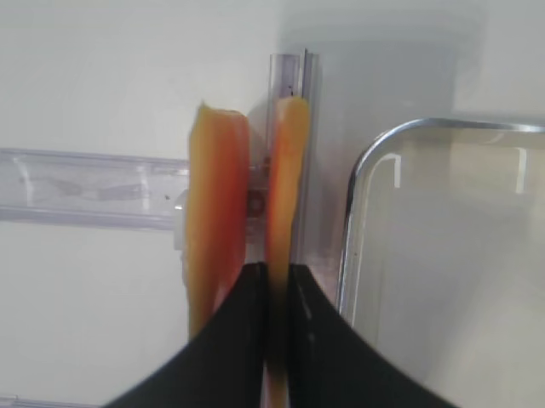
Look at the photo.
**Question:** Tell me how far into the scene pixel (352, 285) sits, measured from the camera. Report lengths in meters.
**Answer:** ~0.204 meters.

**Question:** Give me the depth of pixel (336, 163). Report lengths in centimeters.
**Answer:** ~19.3 centimeters.

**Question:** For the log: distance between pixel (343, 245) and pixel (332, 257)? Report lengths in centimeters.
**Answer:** ~0.9 centimeters.

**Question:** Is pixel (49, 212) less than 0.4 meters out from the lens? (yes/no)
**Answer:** Yes.

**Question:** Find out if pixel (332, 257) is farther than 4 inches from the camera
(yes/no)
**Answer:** Yes.

